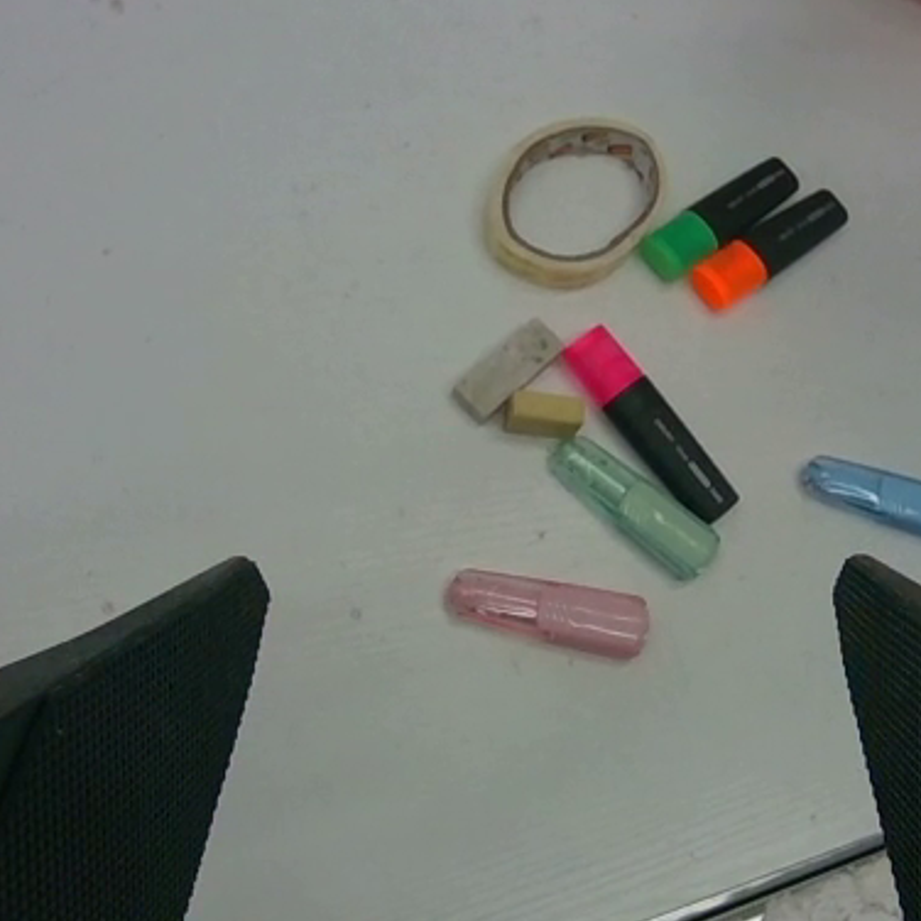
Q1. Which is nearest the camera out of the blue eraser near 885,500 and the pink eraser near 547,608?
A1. The pink eraser is nearer.

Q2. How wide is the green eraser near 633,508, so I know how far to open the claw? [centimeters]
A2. 2.6 centimeters

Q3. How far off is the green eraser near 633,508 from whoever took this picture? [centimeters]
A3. 42.3 centimeters or so.

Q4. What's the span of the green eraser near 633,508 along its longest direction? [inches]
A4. My estimate is 3.3 inches.

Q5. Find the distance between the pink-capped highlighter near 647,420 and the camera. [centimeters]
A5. Somewhere near 43.5 centimeters.

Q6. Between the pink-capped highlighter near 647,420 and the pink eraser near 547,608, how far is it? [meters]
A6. About 0.099 meters apart.

